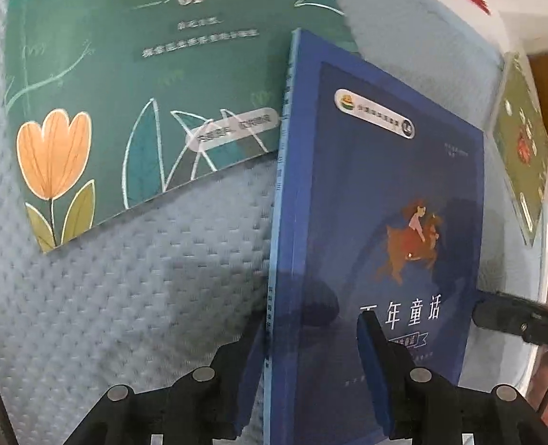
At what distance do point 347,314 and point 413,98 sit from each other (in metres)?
0.134

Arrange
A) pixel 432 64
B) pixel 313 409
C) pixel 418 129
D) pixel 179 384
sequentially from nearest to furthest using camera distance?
1. pixel 179 384
2. pixel 313 409
3. pixel 418 129
4. pixel 432 64

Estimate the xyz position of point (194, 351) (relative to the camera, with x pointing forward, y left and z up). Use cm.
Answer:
(11.8, 3.6, -5.6)

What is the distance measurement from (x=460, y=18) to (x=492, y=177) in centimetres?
19.9

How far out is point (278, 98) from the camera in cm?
13.0

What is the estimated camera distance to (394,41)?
0.172 metres

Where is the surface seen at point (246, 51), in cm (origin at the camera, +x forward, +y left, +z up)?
(12.1, 1.5, 8.0)

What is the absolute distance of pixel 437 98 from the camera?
19.0 centimetres

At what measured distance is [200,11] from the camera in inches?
4.33

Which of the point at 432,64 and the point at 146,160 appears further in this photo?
the point at 432,64

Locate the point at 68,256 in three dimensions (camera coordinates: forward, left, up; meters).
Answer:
(0.097, 0.083, -0.012)

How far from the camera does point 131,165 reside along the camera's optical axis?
0.105 meters

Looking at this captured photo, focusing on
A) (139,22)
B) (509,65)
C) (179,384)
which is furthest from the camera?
(509,65)

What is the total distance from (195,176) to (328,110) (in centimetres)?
6.7

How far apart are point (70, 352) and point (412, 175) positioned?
0.194 m

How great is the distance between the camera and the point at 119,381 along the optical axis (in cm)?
10.2

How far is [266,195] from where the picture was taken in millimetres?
133

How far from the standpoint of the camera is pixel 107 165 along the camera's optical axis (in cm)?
10.2

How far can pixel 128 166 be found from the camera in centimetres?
10.4

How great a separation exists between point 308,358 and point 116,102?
0.139 m

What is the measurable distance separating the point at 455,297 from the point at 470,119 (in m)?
0.165

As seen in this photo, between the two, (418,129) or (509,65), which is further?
(509,65)

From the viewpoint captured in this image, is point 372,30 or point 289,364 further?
point 372,30
